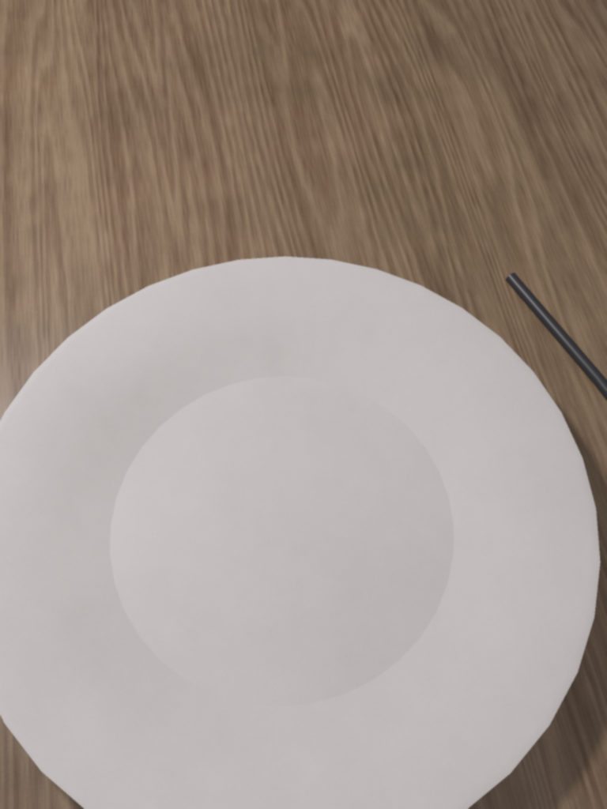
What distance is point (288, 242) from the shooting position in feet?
1.318

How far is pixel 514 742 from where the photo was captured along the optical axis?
0.273 meters

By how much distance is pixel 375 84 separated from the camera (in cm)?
45.2

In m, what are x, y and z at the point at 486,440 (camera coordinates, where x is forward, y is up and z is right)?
(0.337, -0.015, 0.076)

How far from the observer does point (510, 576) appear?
311 mm

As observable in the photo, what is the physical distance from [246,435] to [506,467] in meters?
0.109

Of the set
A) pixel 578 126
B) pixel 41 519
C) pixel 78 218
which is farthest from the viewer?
pixel 578 126

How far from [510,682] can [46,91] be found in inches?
15.19

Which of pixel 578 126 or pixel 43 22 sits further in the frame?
pixel 43 22

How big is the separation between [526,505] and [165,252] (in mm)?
209

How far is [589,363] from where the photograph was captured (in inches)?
14.22

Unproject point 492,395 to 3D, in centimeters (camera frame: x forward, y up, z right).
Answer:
(34.2, 0.4, 7.9)

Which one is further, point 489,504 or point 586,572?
point 489,504

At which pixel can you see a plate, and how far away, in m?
(288, 547), 0.325 m

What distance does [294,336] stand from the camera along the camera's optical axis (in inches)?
14.34

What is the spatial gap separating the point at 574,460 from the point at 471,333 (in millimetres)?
70

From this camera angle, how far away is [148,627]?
1.019 feet

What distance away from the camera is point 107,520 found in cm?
33.0
